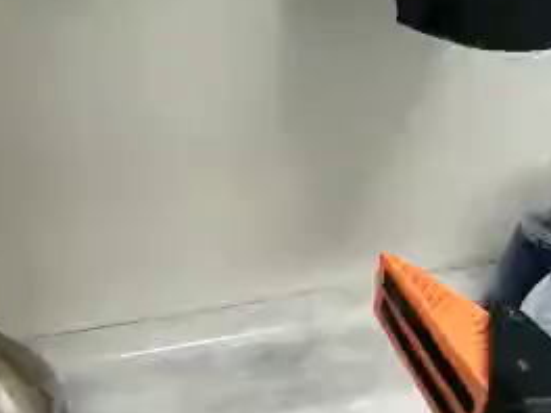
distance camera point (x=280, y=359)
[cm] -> 37.4cm
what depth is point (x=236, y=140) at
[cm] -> 28.3cm
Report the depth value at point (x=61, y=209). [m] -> 0.267m
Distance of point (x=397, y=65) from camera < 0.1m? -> no
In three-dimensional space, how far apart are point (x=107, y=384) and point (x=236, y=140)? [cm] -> 18.8cm
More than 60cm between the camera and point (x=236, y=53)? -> no
